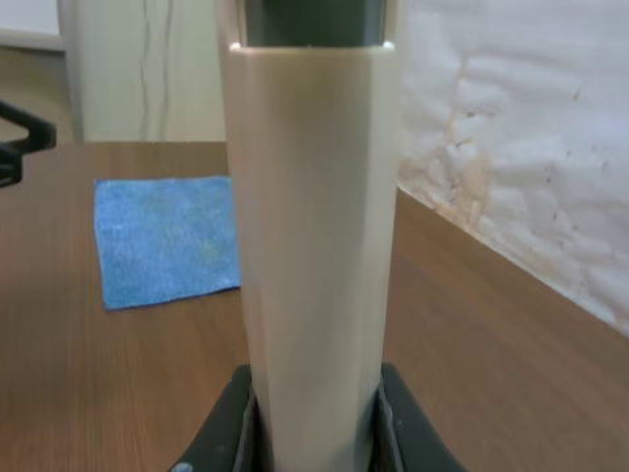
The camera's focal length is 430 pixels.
Question: depth of the surface at (427, 192)
Round it. Reply in plain English.
Answer: Around 0.71 meters.

Question: please estimate depth for the white pipette at (315, 236)
Round it. Reply in plain English.
Answer: Roughly 0.06 meters from the viewpoint.

Question: Depth to the surface at (201, 85), please. Round it. Reply in plain English.
Answer: Estimated at 1.73 meters.

Question: What's the depth of the surface at (617, 173) in this frame? Round it. Reply in plain English.
Answer: 0.46 meters.

Question: Which of the surface at (190, 294) and the surface at (178, 388) is at the greater distance from the camera? Reply in plain English.
Answer: That's the surface at (190, 294).

Question: The surface at (190, 294) and the surface at (427, 192): distance? Round it. Reply in plain English.
Answer: Straight line: 0.45 meters.

